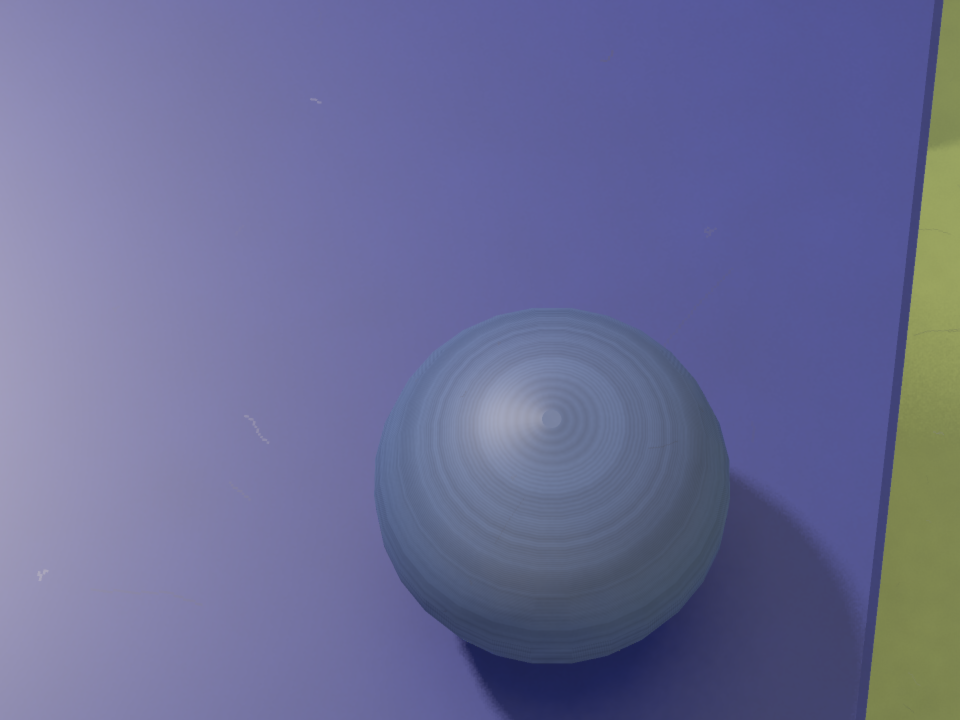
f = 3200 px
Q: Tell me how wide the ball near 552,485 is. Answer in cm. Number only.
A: 6.5
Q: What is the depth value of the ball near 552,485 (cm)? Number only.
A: 56.7
